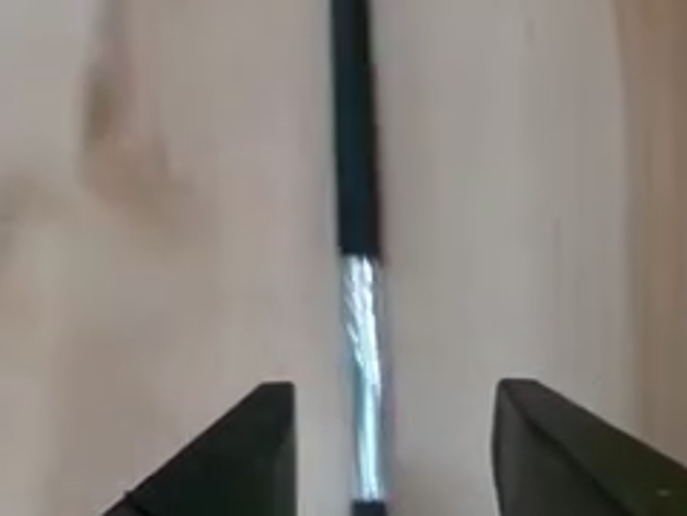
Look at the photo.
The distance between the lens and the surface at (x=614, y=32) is 6.8 in.
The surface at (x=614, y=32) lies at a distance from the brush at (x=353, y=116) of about 2.0 in.
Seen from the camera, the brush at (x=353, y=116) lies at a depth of 6.8 in.
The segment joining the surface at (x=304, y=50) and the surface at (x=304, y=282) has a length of 1.9 in.
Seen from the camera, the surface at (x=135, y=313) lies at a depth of 6.9 in.
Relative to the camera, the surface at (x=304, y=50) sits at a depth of 7.2 in.
